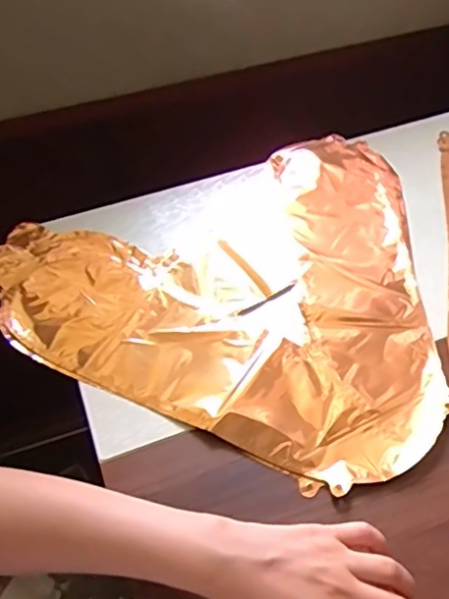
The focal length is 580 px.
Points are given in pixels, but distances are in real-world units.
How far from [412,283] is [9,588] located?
2.470 ft

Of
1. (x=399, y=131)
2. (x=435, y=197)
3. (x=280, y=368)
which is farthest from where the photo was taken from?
(x=399, y=131)

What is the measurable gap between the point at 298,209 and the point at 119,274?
0.194m

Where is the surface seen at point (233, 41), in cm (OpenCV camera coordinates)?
(1.7, -38.4, 93.3)

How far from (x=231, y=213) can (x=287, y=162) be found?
102 millimetres

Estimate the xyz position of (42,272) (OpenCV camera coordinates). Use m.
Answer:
(-0.168, -0.023, 0.571)

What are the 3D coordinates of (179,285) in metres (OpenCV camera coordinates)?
(-0.041, -0.012, 0.560)

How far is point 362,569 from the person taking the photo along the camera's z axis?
0.338 m

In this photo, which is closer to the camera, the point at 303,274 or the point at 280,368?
the point at 280,368

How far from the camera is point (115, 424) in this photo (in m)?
0.469

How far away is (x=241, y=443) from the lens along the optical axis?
0.445 meters

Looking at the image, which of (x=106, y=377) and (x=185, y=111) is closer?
(x=106, y=377)

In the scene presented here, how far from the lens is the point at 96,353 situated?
0.519 metres

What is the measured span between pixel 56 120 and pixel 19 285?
0.302m

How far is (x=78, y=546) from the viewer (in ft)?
1.164

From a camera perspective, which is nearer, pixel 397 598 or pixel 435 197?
pixel 397 598

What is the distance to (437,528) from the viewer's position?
1.280ft

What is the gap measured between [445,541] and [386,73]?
0.746 m

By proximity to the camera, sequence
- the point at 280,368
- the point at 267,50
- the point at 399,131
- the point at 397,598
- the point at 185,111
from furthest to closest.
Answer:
the point at 267,50 > the point at 185,111 > the point at 399,131 > the point at 280,368 > the point at 397,598

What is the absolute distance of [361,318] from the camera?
0.516m

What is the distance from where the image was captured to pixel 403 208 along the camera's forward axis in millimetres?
610

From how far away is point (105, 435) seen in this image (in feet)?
1.521

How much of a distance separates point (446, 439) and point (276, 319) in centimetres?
18.1
